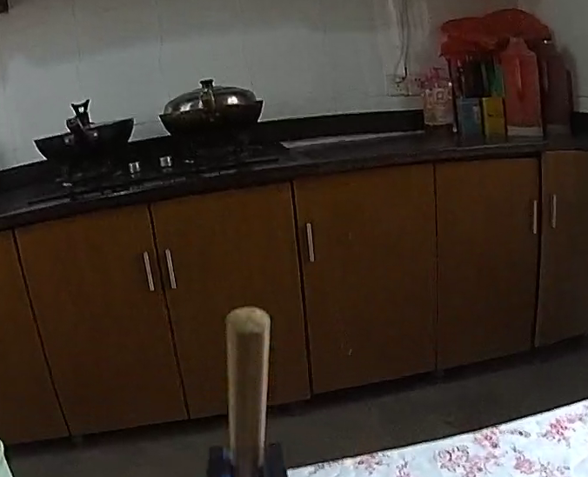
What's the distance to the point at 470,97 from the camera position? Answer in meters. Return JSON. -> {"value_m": 1.91}
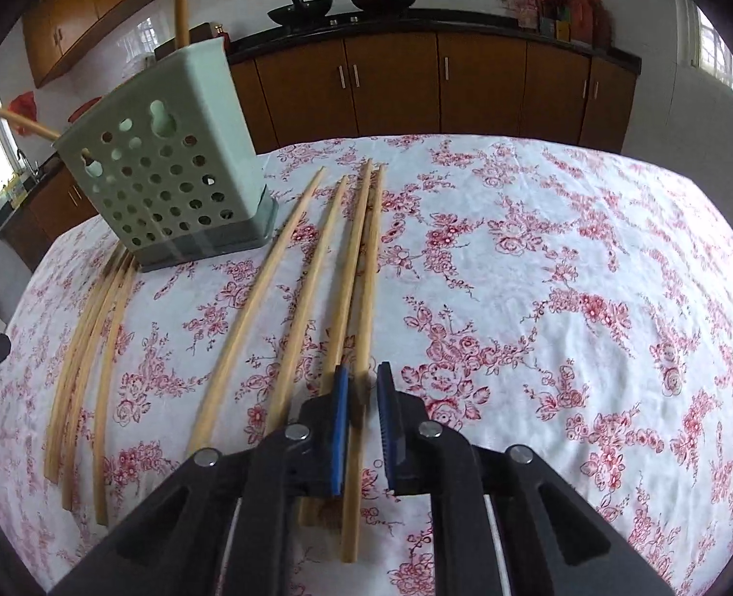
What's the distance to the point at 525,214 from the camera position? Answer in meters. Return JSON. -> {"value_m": 0.19}
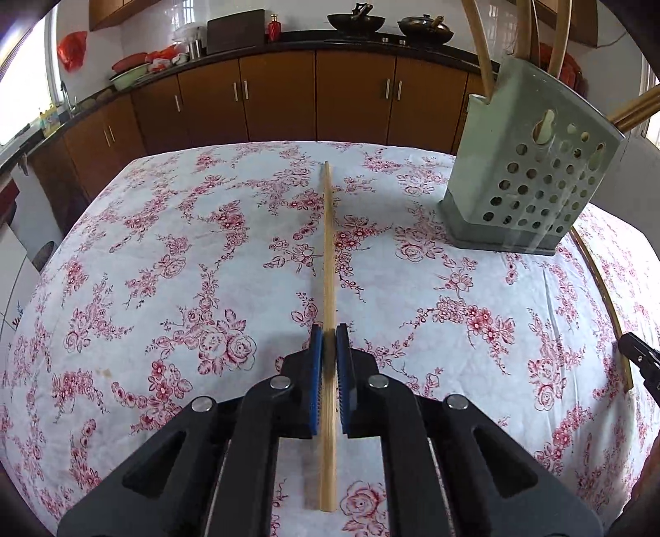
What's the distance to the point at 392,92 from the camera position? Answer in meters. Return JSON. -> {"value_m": 1.01}
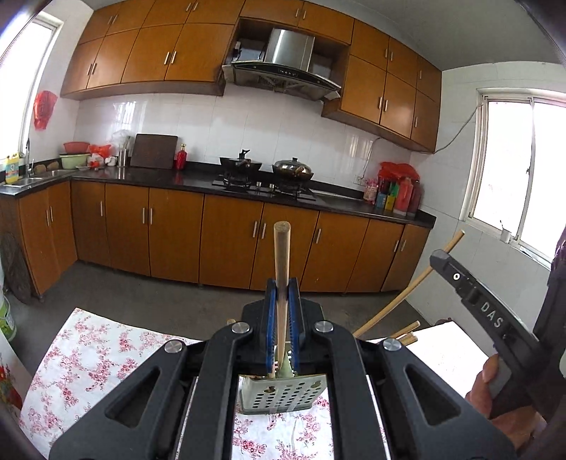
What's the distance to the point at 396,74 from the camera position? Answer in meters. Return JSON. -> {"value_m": 1.37}
